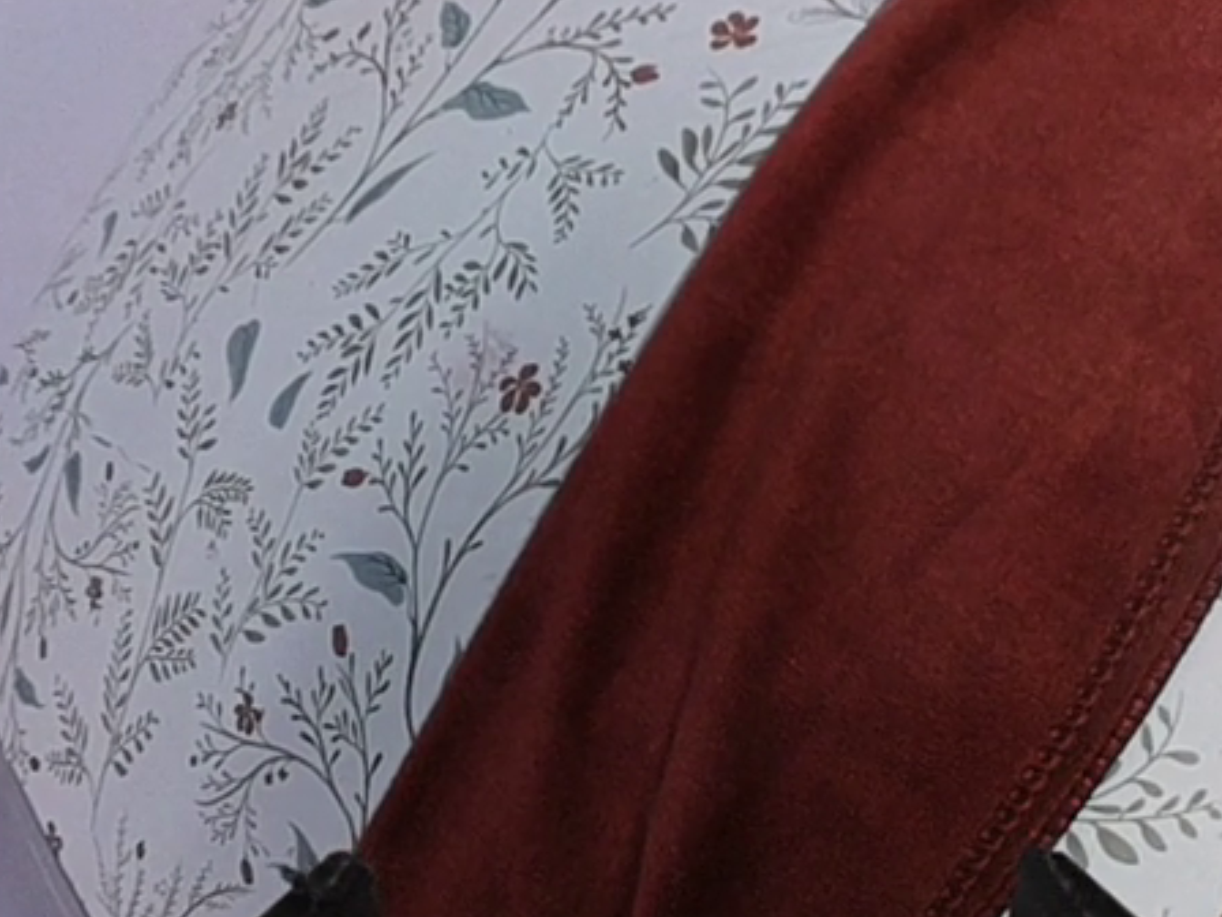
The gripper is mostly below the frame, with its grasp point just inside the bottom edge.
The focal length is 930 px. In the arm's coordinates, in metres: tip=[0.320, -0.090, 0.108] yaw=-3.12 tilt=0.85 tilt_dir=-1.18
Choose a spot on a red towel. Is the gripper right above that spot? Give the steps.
Red towel: at (885, 547)
Where the gripper would land: (875, 828)
Gap right in the image ~ 0.004 m
Gap up in the image ~ 0.060 m
Image right, in the arm's axes = (cos(yaw), sin(yaw)) = (cos(-3.12), sin(-3.12)) = (-1.000, -0.022)
Image up, in the arm's axes = (-sin(yaw), cos(yaw)) = (0.022, -1.000)
Move = gap right * image right + gap up * image up = 0.004 * (-1.000, -0.022) + 0.060 * (0.022, -1.000) = (-0.003, -0.060) m
Goal = tip + move = (0.320, -0.090) + (-0.003, -0.060) = (0.317, -0.150) m
Distance to move = sqrt((-0.003)**2 + (-0.060)**2) = 0.060 m
Lined up (within 0.02 m)? 0.060 >= 0.02, so no
